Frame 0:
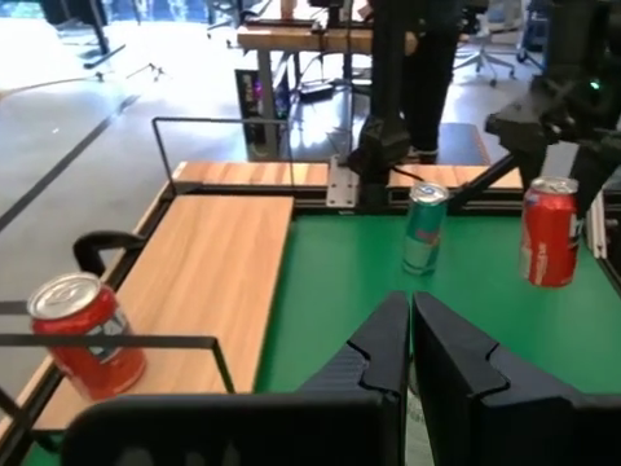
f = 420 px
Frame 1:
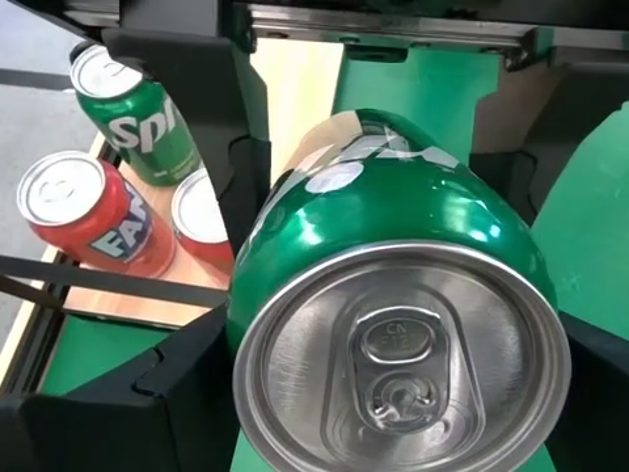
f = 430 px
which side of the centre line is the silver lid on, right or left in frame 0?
Left.

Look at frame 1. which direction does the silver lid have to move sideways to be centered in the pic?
Right.

